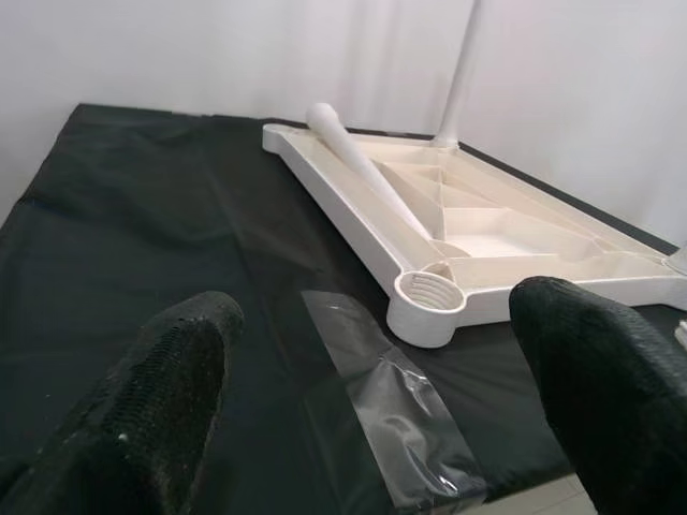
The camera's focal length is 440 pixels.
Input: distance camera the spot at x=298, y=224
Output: Somewhere near 42 centimetres.
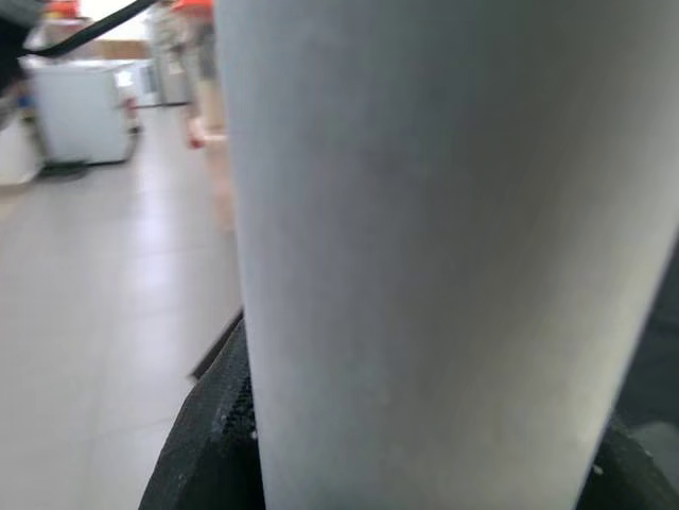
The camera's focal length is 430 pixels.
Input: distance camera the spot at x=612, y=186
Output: Somewhere near 4 centimetres.
